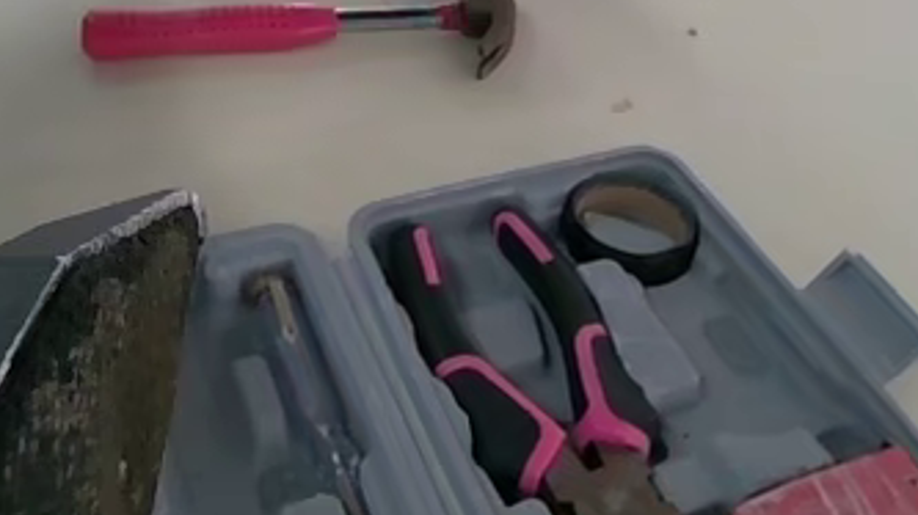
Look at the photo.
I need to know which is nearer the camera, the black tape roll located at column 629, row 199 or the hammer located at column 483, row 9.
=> black tape roll
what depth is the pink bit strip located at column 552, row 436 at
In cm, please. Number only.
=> 26.9
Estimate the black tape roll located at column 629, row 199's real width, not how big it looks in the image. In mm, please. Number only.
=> 42
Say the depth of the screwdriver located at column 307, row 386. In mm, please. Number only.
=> 286
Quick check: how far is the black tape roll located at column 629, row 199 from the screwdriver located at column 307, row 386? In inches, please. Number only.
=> 4.8
